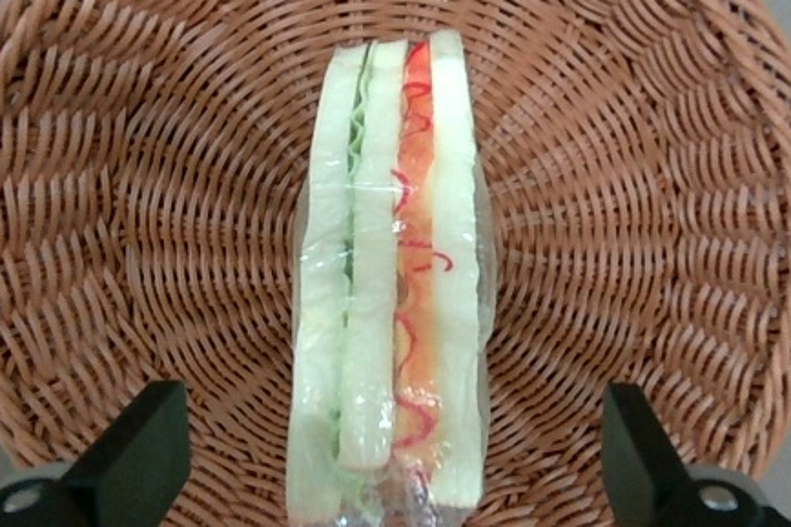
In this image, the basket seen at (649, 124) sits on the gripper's right.
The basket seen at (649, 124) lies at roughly 27 cm from the camera.
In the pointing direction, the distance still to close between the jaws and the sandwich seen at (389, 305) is 2 cm.
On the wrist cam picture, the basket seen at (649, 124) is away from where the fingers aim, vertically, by 5 cm up.
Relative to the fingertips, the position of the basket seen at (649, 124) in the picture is higher.
